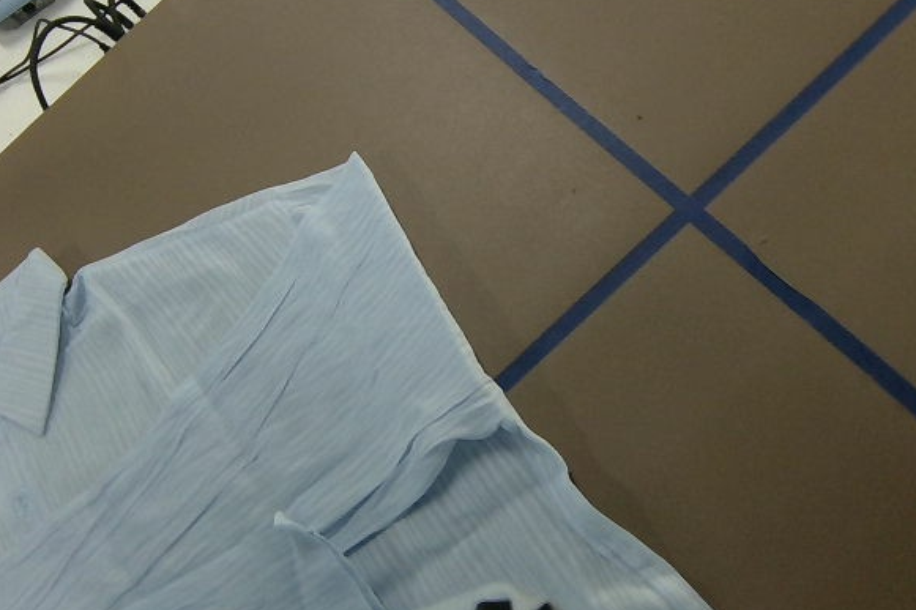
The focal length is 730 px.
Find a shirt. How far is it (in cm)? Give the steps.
Position in the image: (265, 364)
Edges: (332, 171), (334, 603)
Size in pixels = √((334 - 332)² + (603 - 171)²) = 432 px
Actual size ≈ 24.5 cm
Depth = focal length · actual size / size in pixels = 730 · 24.5 / 432 = 41.4 cm
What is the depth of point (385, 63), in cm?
47.4
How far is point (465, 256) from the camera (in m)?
0.411
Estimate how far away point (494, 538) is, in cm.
35.4
